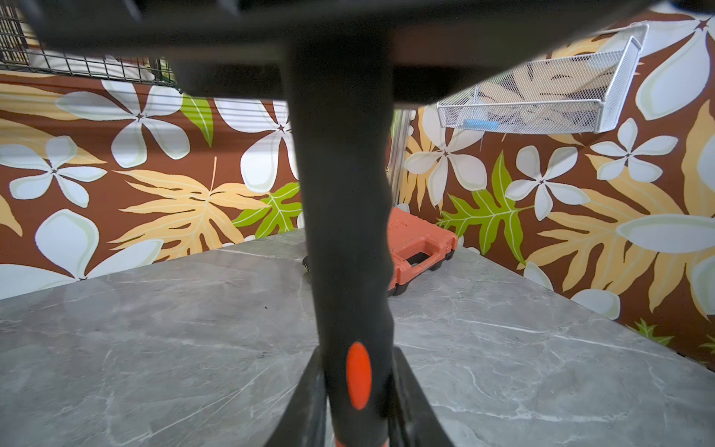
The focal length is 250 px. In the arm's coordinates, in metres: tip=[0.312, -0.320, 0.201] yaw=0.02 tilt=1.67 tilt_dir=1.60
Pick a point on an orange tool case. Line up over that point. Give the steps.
Orange tool case: at (423, 244)
Spot straight below the gripper: below the image
Error right in the image ≈ 0.149 m
Error up in the image ≈ 0.380 m
Image right, in the arm's axes = (cos(yaw), sin(yaw)) = (cos(0.02), sin(0.02)) = (1.000, 0.020)
Image up, in the arm's axes = (-sin(yaw), cos(yaw)) = (-0.020, 1.000)
Move = error right * image right + error up * image up = 0.149 * (1.000, 0.020) + 0.380 * (-0.020, 1.000) = (0.141, 0.383) m
Goal = tip + move = (0.312, -0.320) + (0.141, 0.383) = (0.453, 0.063) m
Length of the move = sqrt(0.141^2 + 0.383^2) = 0.408 m
Lined up already (within 0.02 m)? 0.408 >= 0.02, so no
